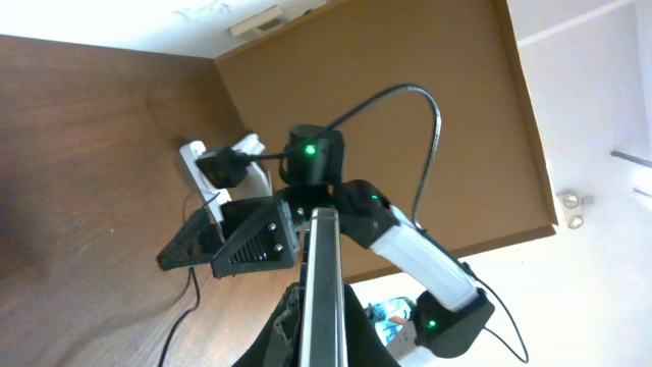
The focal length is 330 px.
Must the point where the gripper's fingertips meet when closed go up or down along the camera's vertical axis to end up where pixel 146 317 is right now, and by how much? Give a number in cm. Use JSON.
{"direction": "down", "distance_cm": 13.6}

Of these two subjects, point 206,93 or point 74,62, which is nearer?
point 74,62

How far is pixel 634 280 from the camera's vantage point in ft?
8.604

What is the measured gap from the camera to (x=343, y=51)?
92.0 cm

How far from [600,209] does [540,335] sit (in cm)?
120.8

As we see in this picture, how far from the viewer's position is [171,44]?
65.7 cm

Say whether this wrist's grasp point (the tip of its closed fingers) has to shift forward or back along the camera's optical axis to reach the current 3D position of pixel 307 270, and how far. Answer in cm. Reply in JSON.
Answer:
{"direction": "back", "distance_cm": 1.7}

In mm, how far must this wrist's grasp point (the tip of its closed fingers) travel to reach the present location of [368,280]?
1081

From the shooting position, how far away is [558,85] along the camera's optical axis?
2.211 metres

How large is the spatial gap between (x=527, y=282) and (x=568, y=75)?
163.1 cm

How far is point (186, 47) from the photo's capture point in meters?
0.727

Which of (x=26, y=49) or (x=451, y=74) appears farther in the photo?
(x=451, y=74)

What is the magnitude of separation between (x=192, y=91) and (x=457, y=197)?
2.610ft

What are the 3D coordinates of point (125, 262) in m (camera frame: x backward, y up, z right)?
(-0.418, -0.100, -0.256)

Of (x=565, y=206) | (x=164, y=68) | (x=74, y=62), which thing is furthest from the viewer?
(x=565, y=206)

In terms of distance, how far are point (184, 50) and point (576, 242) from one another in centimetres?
301.9

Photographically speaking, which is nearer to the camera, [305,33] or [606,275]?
[305,33]

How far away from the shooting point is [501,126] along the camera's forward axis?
3.089ft

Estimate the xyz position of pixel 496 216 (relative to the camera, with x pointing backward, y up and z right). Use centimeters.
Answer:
(-101.0, -10.0, 52.0)

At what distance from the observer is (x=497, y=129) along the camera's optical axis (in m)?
0.945

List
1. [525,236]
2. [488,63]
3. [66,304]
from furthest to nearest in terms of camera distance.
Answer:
[525,236], [488,63], [66,304]

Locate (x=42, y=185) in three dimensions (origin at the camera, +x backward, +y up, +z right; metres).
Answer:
(-0.351, -0.001, -0.306)

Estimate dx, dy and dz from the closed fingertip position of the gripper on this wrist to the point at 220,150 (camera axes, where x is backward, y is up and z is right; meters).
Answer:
(-0.244, 0.068, -0.108)

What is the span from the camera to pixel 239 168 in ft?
1.133

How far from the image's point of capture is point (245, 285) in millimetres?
679

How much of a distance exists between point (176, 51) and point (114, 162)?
379mm

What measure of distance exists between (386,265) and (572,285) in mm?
2463
